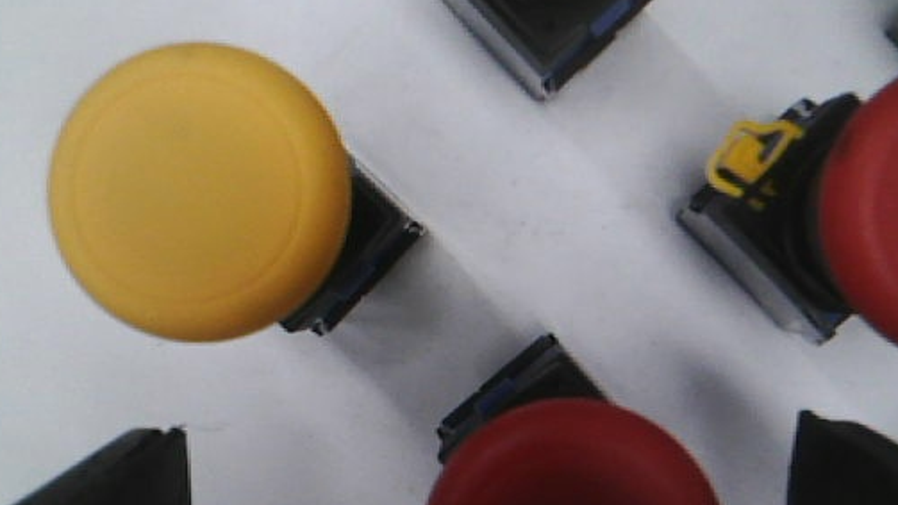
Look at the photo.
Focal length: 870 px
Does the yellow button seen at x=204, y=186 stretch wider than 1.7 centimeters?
Yes.
